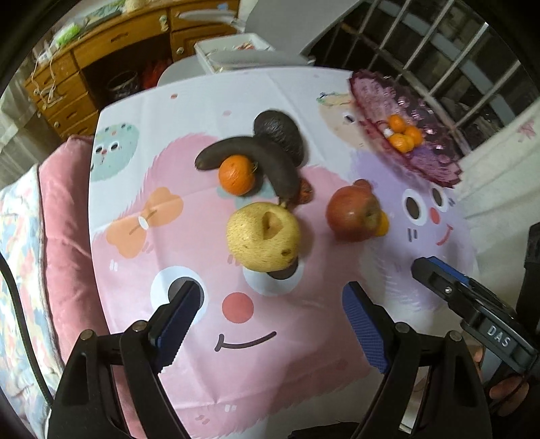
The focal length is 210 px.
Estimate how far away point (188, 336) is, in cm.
19.3
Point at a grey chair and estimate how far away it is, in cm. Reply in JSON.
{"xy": [257, 57], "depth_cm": 31.8}
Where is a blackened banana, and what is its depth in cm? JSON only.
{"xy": [257, 159], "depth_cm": 21.9}
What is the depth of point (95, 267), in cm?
19.2
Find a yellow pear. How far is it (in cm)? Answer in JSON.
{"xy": [263, 236], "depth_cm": 18.0}
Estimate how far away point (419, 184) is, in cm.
30.8
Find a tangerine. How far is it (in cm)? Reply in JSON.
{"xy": [237, 175], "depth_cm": 21.1}
